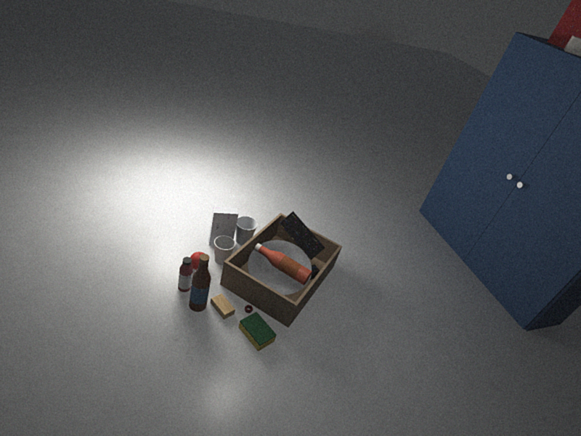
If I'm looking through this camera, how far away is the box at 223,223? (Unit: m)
I'd estimate 1.5m.
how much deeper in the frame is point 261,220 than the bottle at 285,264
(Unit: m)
That's about 0.4m.
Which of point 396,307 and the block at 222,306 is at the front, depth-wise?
The closer one is the block at 222,306.
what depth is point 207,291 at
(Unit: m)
Maybe 1.3m.
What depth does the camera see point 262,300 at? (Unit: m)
I'd say 1.4m.
